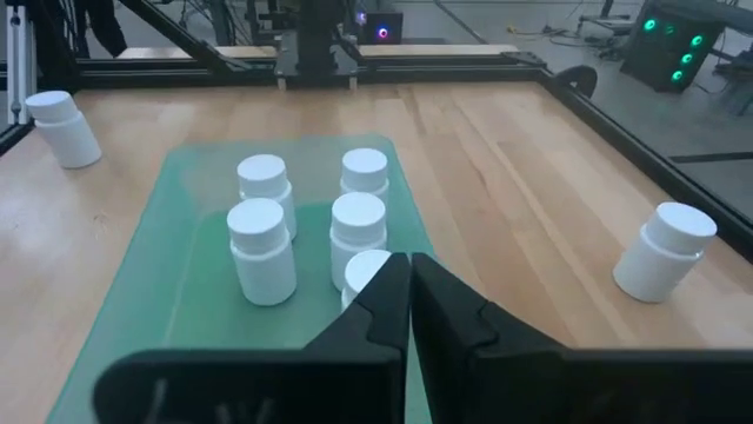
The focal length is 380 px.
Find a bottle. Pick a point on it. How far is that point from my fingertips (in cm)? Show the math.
Where the fingertips would meet: at (411, 276), depth ≈ 10.9 cm
Bottle: at (260, 237), depth ≈ 23.7 cm
Forward = object depth − fingertip depth = 23.7 − 10.9 = 12.8 cm
Right of the fingertips ≈ -8.1 cm
Down from the fingertips ≈ -0.3 cm
Straight-line distance = √(forward² + right² + down²) = √(12.8² + (-8.1)² + (-0.3)²) = 15.2 cm
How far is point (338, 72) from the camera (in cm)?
57.7
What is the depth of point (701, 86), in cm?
306.9
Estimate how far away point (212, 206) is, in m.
0.347
